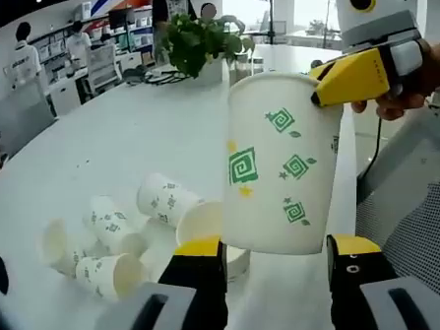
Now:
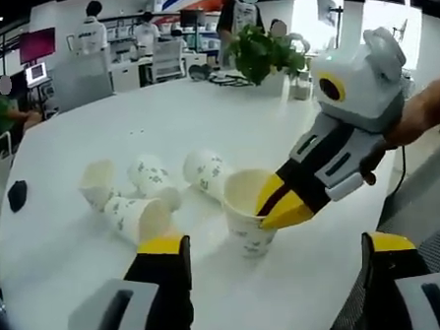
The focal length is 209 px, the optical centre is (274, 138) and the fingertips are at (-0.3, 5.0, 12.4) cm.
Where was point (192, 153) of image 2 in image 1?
[142, 185]
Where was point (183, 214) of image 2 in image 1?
[153, 254]
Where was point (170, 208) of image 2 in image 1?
[138, 254]
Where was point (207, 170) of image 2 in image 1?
[162, 203]
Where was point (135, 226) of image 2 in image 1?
[111, 289]
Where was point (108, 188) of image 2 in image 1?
[71, 254]
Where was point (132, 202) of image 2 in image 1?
[99, 264]
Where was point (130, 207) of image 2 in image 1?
[100, 271]
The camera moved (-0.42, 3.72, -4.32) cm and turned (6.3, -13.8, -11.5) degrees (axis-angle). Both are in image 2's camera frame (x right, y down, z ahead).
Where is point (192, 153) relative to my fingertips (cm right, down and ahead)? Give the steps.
Match in image 1: (142, 185)
Lens distortion: too large to triangulate
Depth ≈ 31.8 cm
Right of the camera ≈ -13.3 cm
Down from the camera ≈ 2.4 cm
From the fingertips = (right, down, depth) − fingertips = (-13.3, 2.4, 31.8) − (-0.3, 5.0, 12.4) = (-13.0, -2.6, 19.4) cm
Would closing now pinch that exact spot? no
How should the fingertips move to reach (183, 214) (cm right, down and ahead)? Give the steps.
Match in image 1: (153, 254)
Lens distortion: too large to triangulate
Depth ≈ 28.2 cm
Right of the camera ≈ -14.0 cm
Down from the camera ≈ 11.6 cm
From the fingertips = (right, down, depth) − fingertips = (-14.0, 11.6, 28.2) − (-0.3, 5.0, 12.4) = (-13.7, 6.6, 15.8) cm
Would closing now pinch that exact spot? no
